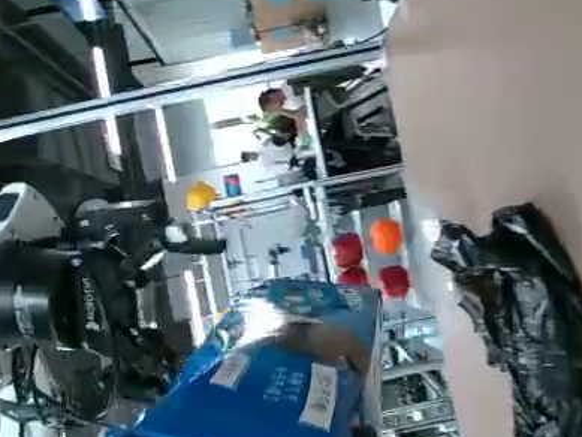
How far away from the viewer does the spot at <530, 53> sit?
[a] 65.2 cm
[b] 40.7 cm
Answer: a
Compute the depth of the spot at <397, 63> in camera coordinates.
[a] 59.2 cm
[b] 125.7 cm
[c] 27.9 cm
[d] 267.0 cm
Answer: b
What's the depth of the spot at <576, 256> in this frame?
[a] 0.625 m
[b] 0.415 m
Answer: a
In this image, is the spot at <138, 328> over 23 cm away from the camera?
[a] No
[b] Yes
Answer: b
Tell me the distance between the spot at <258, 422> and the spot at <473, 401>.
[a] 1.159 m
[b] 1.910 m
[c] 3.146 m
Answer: a
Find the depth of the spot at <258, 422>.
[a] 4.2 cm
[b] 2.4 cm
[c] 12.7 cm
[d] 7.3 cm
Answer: c
